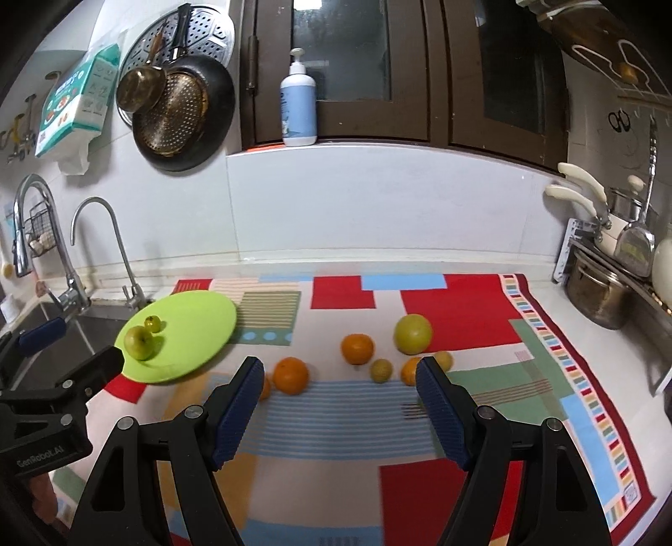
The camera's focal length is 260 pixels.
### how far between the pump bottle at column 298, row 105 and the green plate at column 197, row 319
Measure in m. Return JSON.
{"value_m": 0.386}

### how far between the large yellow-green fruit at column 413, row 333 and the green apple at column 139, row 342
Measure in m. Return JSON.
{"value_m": 0.363}

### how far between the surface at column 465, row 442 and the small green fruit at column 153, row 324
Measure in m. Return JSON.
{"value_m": 0.427}

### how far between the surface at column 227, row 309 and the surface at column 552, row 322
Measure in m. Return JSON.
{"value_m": 0.559}

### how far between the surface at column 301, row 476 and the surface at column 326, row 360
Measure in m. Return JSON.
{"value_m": 0.150}

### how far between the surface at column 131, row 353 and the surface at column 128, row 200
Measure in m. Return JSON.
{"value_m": 0.356}

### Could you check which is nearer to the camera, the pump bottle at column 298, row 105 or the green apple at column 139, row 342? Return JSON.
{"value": "green apple"}

